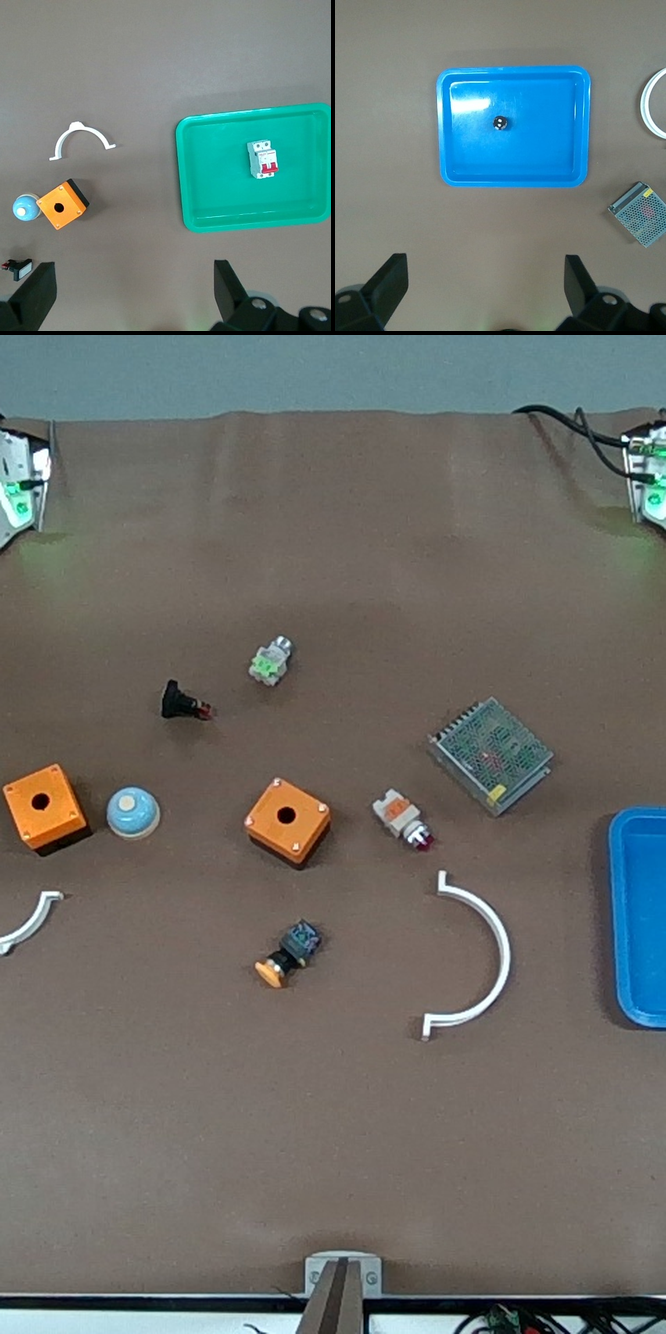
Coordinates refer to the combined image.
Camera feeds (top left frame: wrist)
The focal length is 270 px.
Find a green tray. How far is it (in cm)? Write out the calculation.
Position in the image: (206, 181)
Edges: (253, 109), (264, 227)
Apparent span = √((264 − 253)² + (227 − 109)²) = 119 px
Real span ≈ 26.3 cm
Depth = focal length × real span ÷ apparent span = 270 × 26.3 ÷ 119 = 59.7 cm
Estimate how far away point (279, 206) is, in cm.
61.7
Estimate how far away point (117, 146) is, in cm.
60.6
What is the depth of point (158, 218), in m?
0.636
